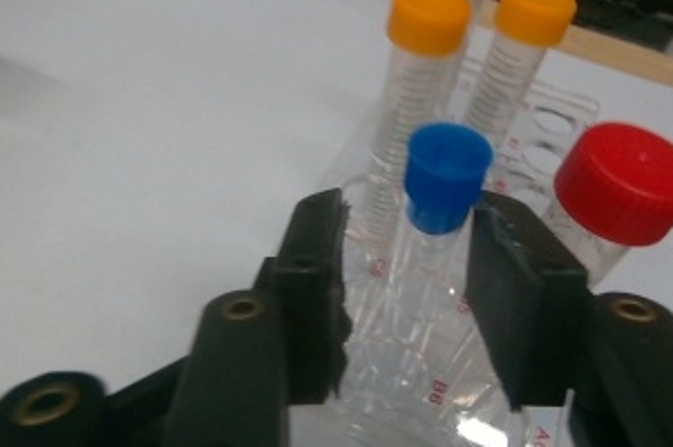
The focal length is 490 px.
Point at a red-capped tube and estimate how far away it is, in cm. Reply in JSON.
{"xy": [624, 188], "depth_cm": 7.7}
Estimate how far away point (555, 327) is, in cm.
7.3
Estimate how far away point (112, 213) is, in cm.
21.5
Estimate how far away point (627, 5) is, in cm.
185.3
